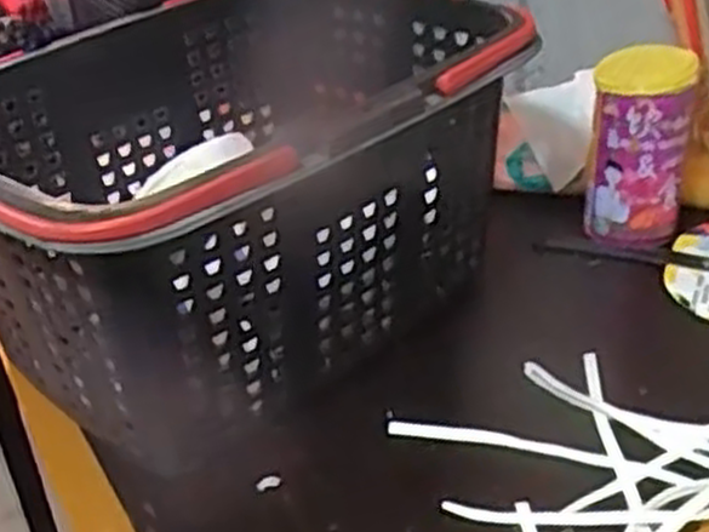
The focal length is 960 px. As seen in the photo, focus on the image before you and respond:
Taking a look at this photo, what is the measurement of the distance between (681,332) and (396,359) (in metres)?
0.18

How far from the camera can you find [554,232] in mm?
746

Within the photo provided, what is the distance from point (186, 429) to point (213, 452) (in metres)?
0.02

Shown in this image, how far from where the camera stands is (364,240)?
56.2 centimetres

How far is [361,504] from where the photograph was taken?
20.21 inches

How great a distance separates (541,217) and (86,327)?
0.41m

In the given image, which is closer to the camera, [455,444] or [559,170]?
[455,444]

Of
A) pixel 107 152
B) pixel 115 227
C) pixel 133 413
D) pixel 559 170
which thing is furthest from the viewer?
pixel 559 170

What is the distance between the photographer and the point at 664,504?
49.0cm

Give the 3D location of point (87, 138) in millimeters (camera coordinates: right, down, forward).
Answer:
(-191, -91, 678)

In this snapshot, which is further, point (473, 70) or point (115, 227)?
point (473, 70)

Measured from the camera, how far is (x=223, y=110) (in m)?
0.73

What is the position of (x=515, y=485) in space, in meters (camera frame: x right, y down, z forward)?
(0.084, 0.115, 0.511)

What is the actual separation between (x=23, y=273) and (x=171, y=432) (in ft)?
0.39

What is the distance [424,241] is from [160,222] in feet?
0.76

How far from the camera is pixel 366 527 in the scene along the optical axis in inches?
19.57

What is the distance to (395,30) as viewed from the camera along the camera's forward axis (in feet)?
2.39

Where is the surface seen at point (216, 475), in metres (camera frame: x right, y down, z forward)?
(-0.078, 0.118, 0.534)

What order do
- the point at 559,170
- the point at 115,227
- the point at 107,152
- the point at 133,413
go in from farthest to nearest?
the point at 559,170
the point at 107,152
the point at 133,413
the point at 115,227

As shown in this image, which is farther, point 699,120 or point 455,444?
point 699,120

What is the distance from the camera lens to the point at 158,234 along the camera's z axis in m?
0.43

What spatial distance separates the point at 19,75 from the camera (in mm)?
623

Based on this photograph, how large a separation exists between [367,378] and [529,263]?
0.17 meters
